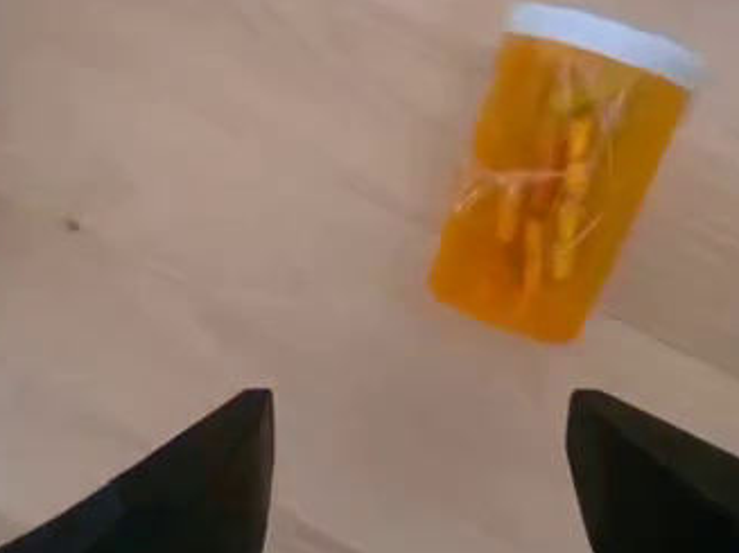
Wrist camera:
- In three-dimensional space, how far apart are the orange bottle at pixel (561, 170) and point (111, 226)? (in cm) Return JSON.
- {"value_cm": 13.0}
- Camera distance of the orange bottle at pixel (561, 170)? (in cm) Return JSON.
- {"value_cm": 15.6}
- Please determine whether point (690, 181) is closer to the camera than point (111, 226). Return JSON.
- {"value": true}
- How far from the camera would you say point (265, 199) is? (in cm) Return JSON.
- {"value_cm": 20.4}
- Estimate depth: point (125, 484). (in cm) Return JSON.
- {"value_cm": 7.2}
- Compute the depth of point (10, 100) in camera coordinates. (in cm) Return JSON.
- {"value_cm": 21.3}
